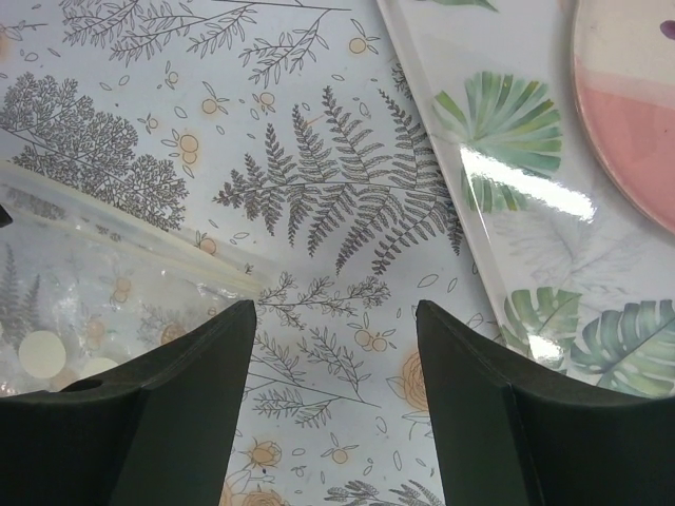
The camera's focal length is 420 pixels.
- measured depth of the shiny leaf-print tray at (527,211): 213 mm.
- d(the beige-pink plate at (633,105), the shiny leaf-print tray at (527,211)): 66 mm.
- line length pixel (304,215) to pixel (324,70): 79 mm.
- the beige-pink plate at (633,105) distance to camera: 192 mm.
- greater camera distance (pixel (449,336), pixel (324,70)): Pixel (324,70).
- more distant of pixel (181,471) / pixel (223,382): Pixel (223,382).
